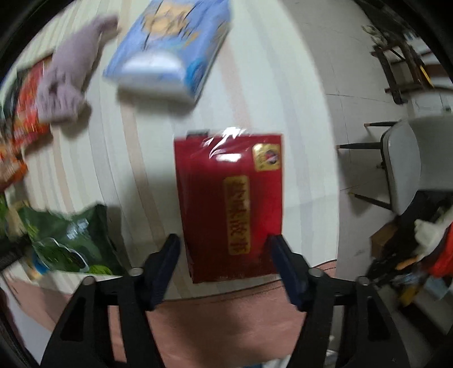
Ignore everything else; how wide is the red flat pack? Answer in a sentence.
=> That'd be about 6.3 cm.
What distance separates the red flat pack from the camera? Tell me briefly.
=> 10.1 cm from the camera.
